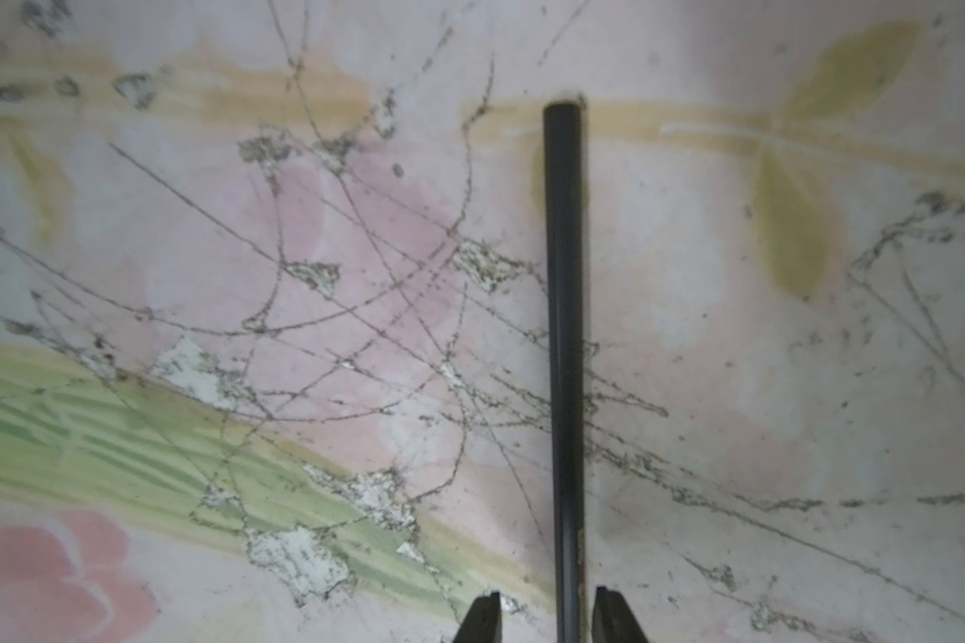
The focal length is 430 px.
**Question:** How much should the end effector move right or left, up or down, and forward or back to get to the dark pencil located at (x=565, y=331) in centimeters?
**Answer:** right by 0.4 cm; up by 5.4 cm; forward by 2.4 cm

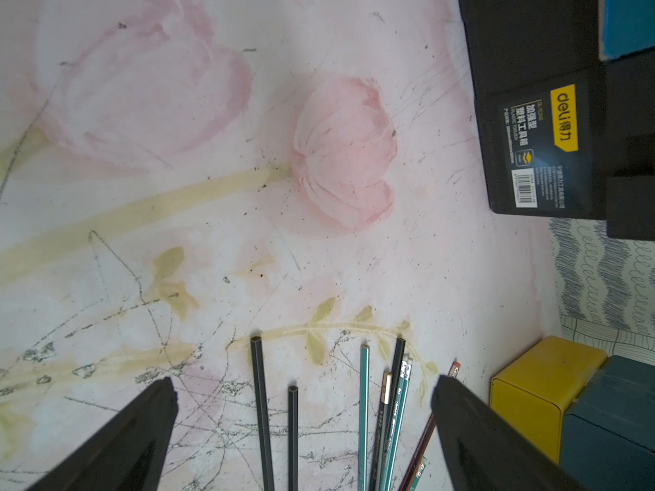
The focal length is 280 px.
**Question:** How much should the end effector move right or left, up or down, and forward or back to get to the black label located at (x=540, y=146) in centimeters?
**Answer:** right by 22.9 cm; up by 4.2 cm; forward by 21.4 cm

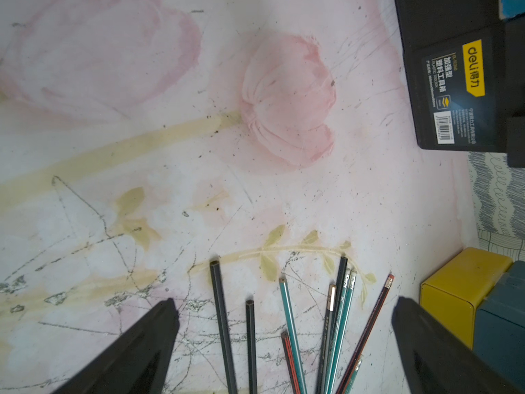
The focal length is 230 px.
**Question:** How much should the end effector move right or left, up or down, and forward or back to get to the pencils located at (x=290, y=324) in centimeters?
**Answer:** right by 0.5 cm; down by 13.0 cm; forward by 8.1 cm

